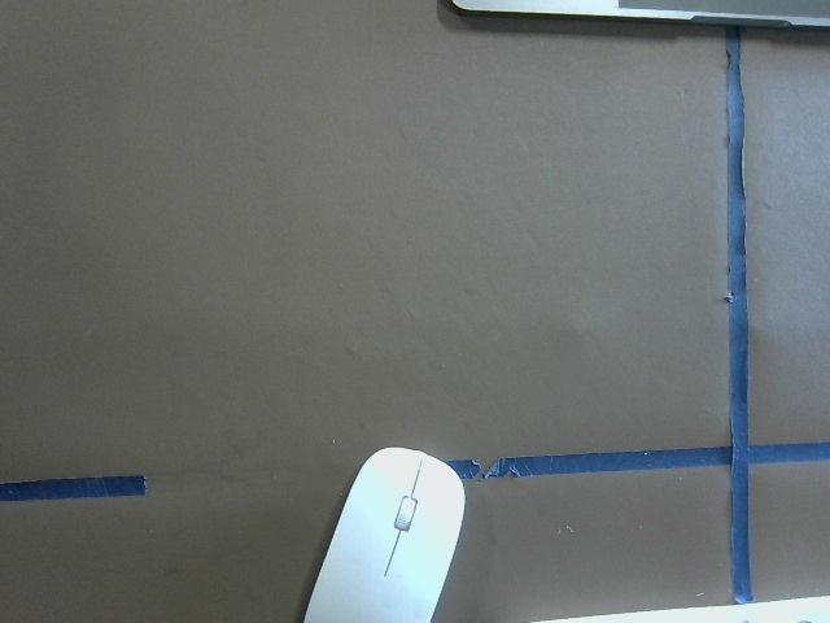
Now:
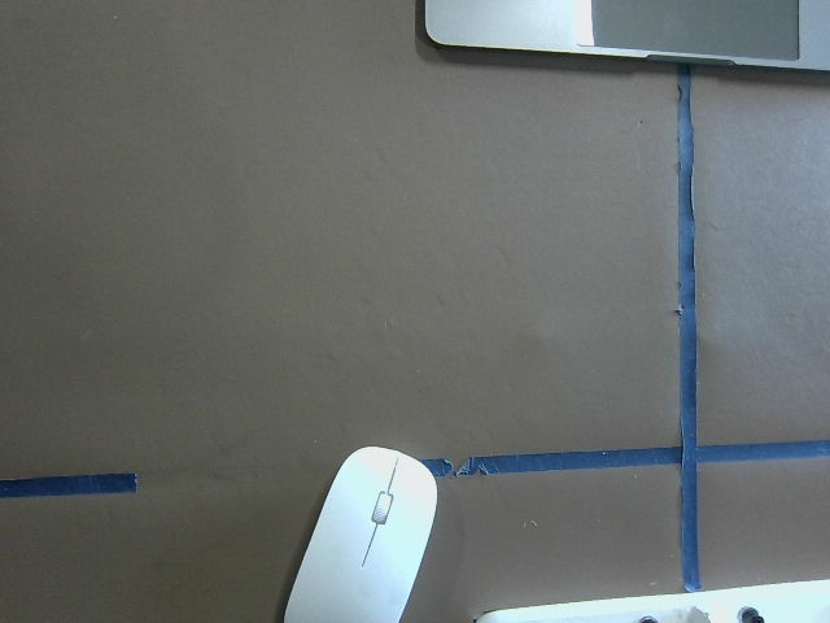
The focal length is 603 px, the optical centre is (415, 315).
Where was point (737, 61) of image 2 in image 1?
[792, 21]
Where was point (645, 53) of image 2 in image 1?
[690, 15]
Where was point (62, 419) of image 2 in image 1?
[68, 419]
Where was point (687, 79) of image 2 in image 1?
[737, 43]
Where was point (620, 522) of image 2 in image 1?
[664, 528]
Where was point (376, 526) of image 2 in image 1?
[399, 533]
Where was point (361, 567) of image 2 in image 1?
[383, 577]
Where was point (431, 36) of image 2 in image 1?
[454, 2]
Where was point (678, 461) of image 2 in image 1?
[728, 462]
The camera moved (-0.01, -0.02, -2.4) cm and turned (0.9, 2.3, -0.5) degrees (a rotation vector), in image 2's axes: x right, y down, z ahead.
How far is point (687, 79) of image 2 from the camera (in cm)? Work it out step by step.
Match in image 1: (737, 43)
Lens distortion: small
Corrected for the turn = (737, 43) rotated by (-0.9, -2.3, 0.5) degrees = (707, 62)
Shift in x = 707 - 687 = 20 px
Pixels from centre = 707 - 415 = 292 px
Depth = (focal length · move right - pixels from centre · move ahead) / shift = (603 · (-0.01) - 292 · (-2.4)) / 20 = (-6.03 - (-700.8)) / 20 = 694.77 / 20 = 34.7 cm
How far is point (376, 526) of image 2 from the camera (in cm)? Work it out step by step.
Match in image 1: (399, 533)
Lens distortion: small
Corrected for the turn = (399, 533) rotated by (-0.9, -2.3, 0.5) degrees = (373, 544)
Shift in y = 544 - 526 = 18 px
Pixels from centre = 544 - 315 = 229 px
Depth = (focal length · move down - pixels from centre · move ahead) / shift = (603 · (-0.02) - 229 · (-2.4)) / 18 = (-12.06 - (-549.6)) / 18 = 537.54 / 18 = 29.9 cm
